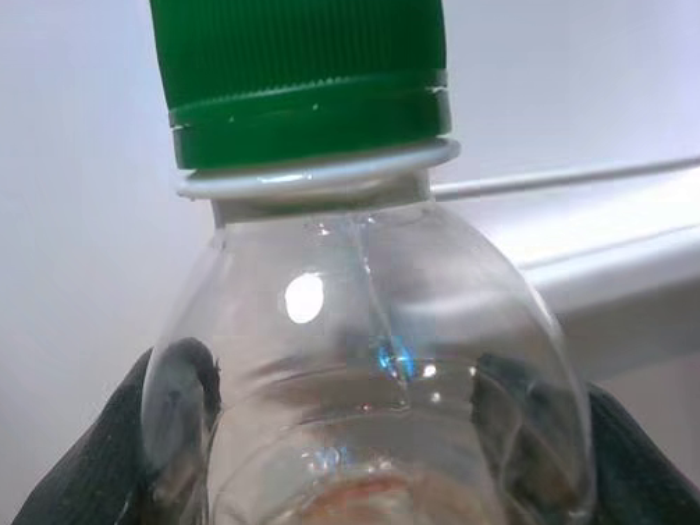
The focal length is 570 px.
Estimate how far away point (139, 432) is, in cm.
7.2
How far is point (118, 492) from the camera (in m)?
0.06
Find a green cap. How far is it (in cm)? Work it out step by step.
Pixel: (281, 70)
Edge pixels: (162, 75), (444, 58)
Span in pixels = √((444 − 162)² + (75 − 58)²) = 283 px
True span ≈ 3.1 cm
Distance from the camera = focal length × true span / span in pixels = 570 × 3.1 / 283 = 6.2 cm
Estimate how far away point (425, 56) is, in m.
0.06
